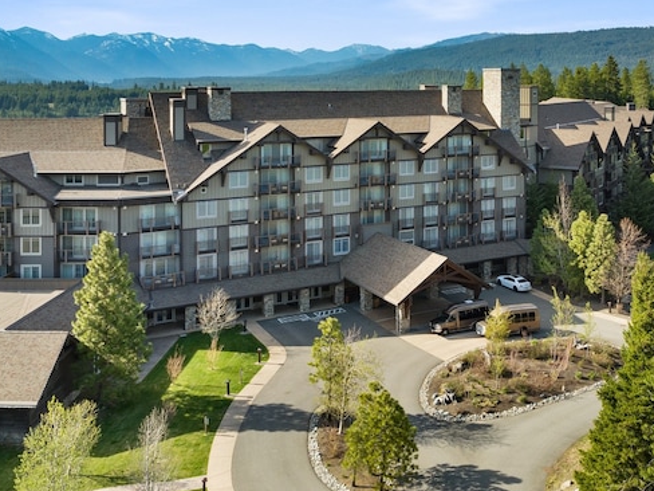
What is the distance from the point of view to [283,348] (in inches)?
1880

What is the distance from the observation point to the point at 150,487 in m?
28.0

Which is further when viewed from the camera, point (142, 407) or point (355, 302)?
point (355, 302)

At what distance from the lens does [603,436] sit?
2738cm

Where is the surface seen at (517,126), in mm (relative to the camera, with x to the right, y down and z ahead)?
(18469, -11473, 68988)

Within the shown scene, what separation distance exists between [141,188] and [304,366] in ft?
62.3

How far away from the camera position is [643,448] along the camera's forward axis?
86.4 feet

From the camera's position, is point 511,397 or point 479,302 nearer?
point 511,397

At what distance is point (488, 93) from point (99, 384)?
46.7 m

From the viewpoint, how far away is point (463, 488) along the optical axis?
30.8 meters

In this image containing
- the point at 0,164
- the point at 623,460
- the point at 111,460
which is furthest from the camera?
the point at 0,164

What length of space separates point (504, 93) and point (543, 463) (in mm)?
43216

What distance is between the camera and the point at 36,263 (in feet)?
169

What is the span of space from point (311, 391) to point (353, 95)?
32903 millimetres

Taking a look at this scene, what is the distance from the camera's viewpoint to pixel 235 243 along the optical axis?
54.3 m

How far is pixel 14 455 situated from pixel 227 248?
22454 mm

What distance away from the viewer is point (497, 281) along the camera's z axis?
61196 millimetres

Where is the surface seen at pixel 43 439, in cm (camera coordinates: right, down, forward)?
(-1087, 743, 2800)

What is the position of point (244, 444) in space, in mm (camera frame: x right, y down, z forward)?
(-3984, 9637, 35007)

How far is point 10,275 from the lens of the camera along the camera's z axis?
51586 mm

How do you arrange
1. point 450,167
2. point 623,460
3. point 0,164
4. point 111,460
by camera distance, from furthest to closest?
point 450,167 → point 0,164 → point 111,460 → point 623,460

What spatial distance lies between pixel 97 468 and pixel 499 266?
135ft

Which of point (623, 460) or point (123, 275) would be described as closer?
point (623, 460)
